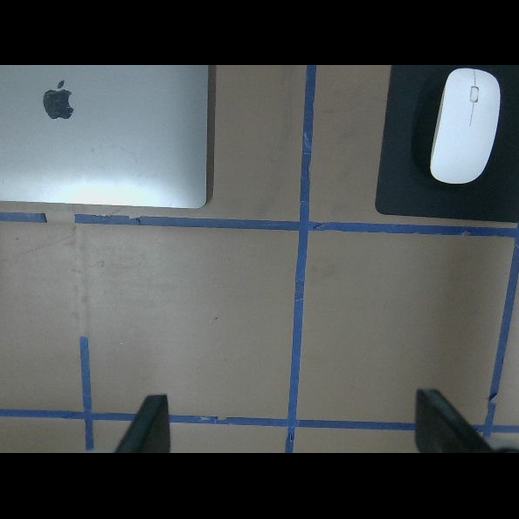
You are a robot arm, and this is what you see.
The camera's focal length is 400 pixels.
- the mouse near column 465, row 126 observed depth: 15.5 in
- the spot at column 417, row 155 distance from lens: 16.6 in
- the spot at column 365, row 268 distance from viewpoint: 17.7 in
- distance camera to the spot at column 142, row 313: 18.2 in
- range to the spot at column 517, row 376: 18.7 in
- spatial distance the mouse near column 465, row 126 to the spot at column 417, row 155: 2.1 in
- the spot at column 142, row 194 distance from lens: 16.9 in
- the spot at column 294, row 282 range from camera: 17.8 in
